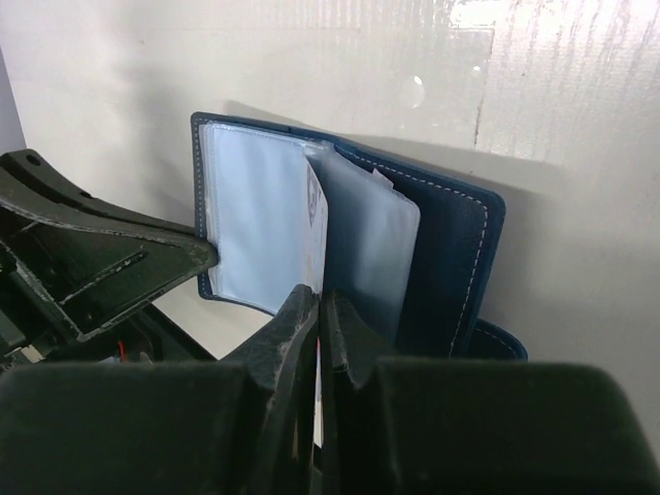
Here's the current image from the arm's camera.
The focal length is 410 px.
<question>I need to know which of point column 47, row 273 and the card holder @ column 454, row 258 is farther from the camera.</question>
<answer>Point column 47, row 273 is further.</answer>
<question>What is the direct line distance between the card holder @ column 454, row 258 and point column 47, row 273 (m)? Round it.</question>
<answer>Looks like 0.19 m.</answer>
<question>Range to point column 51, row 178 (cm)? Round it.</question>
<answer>Looks like 21 cm.</answer>
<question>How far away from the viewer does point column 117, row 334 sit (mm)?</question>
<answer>About 401 mm.</answer>
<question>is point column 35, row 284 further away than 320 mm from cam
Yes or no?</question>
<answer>no</answer>
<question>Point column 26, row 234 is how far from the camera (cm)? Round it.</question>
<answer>Approximately 19 cm.</answer>
